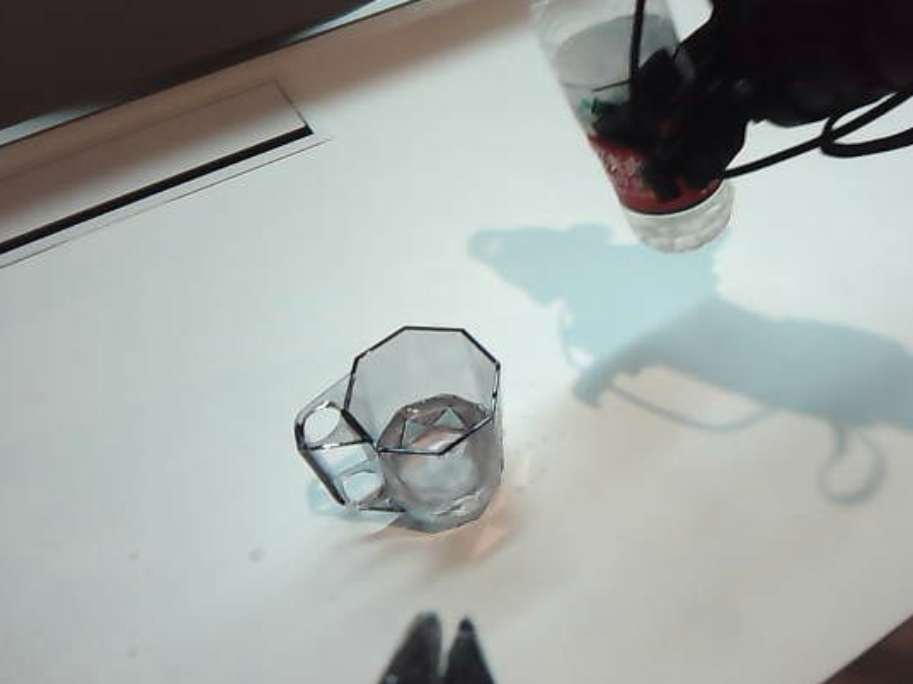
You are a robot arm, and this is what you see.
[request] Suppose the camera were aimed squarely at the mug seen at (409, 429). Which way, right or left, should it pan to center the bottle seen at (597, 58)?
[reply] right
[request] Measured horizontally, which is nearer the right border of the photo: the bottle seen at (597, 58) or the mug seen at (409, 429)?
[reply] the bottle
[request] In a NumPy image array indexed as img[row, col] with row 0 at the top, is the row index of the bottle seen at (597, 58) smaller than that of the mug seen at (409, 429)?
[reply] yes
